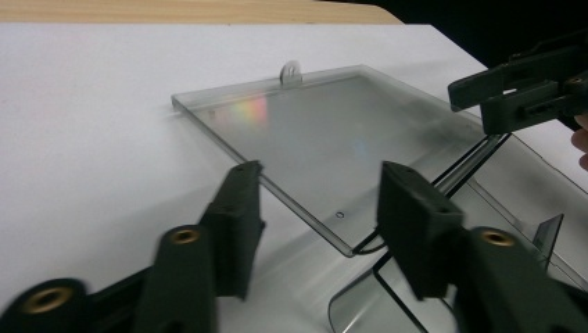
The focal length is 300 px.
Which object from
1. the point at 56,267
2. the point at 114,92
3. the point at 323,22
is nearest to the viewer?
the point at 56,267

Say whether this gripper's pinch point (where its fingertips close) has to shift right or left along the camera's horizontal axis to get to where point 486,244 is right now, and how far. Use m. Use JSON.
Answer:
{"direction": "right", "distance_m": 0.029}

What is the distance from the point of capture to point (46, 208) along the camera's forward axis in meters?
0.113

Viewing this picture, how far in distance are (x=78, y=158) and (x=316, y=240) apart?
0.373ft

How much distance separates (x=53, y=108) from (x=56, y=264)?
0.079 meters

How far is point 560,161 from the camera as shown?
1.071 feet

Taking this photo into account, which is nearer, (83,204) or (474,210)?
(83,204)

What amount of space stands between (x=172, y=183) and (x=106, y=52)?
0.103 meters

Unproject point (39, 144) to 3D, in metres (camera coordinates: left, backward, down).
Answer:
(0.108, -0.127, -0.009)

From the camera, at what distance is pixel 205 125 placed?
0.170 m

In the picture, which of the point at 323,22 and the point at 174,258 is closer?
the point at 174,258

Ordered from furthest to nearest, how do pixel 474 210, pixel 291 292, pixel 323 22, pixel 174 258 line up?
pixel 323 22
pixel 474 210
pixel 291 292
pixel 174 258

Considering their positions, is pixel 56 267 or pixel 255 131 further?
pixel 255 131

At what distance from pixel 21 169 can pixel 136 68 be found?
0.086m

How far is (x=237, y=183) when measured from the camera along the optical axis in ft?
0.269

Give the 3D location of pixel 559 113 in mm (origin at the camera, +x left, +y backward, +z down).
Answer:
(-169, -189, -33)

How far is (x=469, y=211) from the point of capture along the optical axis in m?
0.204

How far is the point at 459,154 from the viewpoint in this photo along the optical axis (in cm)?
25.4

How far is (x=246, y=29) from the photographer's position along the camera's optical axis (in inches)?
10.15

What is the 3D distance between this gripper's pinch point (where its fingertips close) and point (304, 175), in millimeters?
60

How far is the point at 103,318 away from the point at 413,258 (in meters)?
0.070

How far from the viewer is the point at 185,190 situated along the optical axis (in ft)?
0.456

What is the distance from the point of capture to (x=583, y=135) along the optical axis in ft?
0.733

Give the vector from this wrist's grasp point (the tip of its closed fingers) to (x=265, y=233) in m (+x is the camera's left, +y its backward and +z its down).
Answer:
(0.023, -0.027, 0.025)

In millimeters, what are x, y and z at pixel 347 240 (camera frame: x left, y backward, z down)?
(-28, -154, 38)

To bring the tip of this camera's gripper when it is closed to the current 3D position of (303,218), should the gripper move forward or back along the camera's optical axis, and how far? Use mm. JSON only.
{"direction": "forward", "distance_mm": 40}

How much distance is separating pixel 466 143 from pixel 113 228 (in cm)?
28.1
